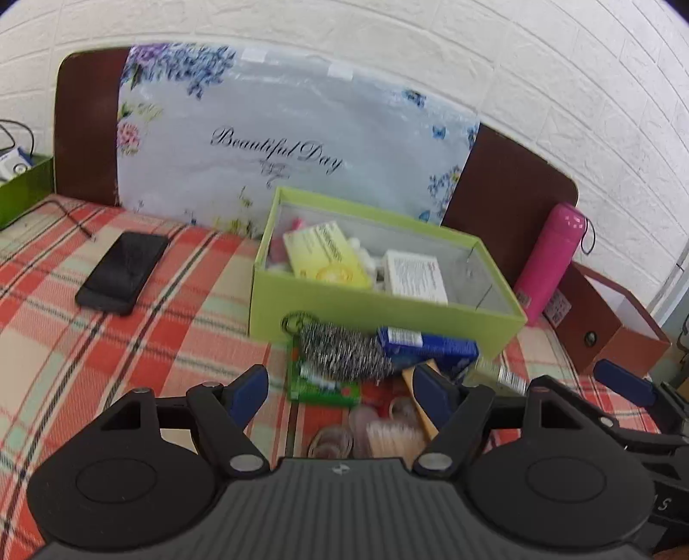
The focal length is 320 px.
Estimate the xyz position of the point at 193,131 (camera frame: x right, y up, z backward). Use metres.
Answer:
(-0.191, 0.208, -0.348)

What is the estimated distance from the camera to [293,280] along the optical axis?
25.0cm

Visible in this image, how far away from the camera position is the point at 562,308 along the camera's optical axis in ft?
1.484

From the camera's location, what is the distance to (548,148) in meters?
0.369

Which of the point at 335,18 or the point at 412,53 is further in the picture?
the point at 412,53

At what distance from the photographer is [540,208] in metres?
0.406

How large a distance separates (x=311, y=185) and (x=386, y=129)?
0.121 m

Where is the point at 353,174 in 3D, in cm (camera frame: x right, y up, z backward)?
(1.7, 14.8, -38.9)

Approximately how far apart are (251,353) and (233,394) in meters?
0.187

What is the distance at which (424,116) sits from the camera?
341 millimetres

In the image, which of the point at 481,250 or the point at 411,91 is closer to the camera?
the point at 411,91

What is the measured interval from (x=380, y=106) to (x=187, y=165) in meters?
0.264

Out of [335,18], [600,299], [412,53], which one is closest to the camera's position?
[335,18]

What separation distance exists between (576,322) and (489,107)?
13.99 inches

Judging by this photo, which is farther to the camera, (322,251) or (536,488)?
(322,251)

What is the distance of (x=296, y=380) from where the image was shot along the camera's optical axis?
256 mm

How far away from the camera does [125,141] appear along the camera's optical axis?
1.127 feet

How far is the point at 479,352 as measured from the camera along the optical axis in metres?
0.324

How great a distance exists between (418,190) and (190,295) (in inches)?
12.11

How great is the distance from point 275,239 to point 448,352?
237 mm

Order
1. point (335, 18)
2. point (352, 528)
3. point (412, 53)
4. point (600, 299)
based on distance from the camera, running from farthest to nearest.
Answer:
1. point (600, 299)
2. point (412, 53)
3. point (335, 18)
4. point (352, 528)

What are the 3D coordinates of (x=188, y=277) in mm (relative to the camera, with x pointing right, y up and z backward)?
(-171, 16, -334)

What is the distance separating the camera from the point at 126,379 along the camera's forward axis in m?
0.220
